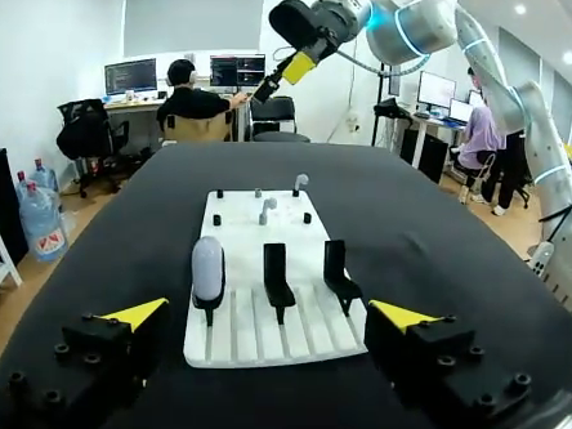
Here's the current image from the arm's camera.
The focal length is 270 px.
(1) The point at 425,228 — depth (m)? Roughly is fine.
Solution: 0.4
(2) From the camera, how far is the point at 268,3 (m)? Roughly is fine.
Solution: 2.2
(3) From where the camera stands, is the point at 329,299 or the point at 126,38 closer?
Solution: point at 329,299
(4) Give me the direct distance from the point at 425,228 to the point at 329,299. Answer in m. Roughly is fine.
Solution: 0.2
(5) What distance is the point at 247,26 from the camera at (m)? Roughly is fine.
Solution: 2.3
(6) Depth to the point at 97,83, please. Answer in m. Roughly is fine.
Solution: 2.2
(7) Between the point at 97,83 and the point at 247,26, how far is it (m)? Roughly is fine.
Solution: 1.8
